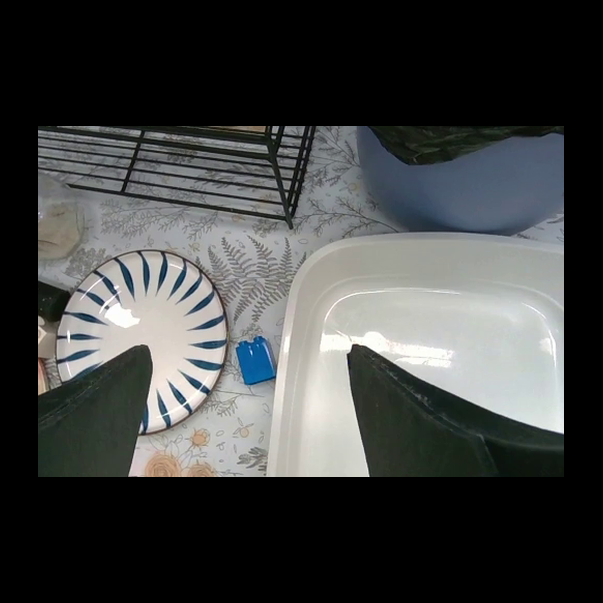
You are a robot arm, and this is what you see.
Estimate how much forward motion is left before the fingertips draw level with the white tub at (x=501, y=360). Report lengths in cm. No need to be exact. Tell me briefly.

Something like 12 cm.

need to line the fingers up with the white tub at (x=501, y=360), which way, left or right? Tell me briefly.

Right, that's it.

